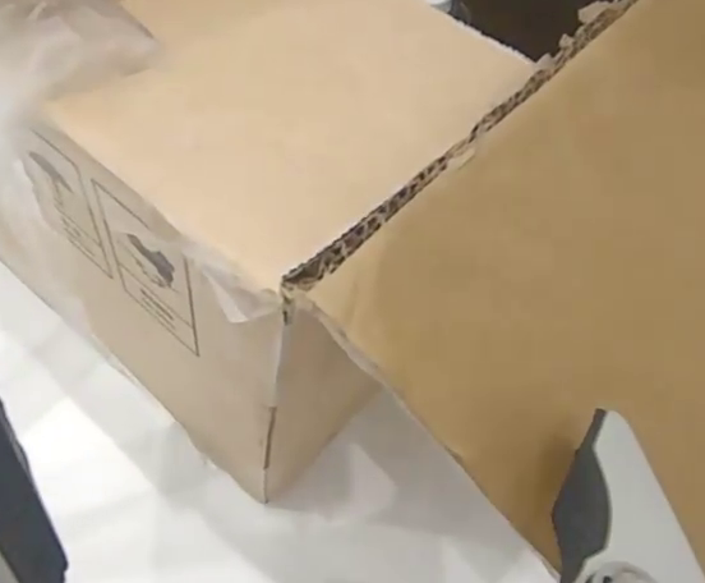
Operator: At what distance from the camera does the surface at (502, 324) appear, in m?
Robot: 0.141 m
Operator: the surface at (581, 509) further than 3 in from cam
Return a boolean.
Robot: true
